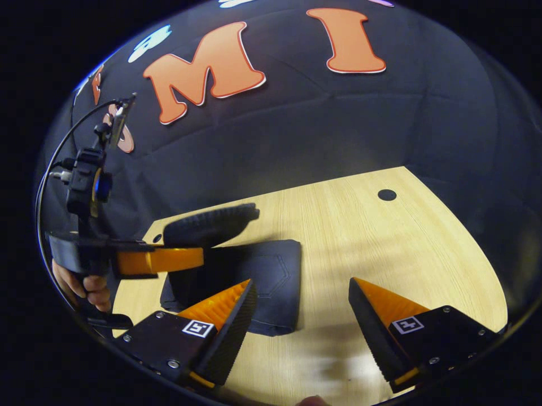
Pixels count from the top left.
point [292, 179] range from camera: 22.8 inches
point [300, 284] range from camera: 11.6 inches
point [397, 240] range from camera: 11.9 inches
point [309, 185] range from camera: 23.1 inches
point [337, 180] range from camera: 21.9 inches
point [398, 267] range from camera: 10.0 inches
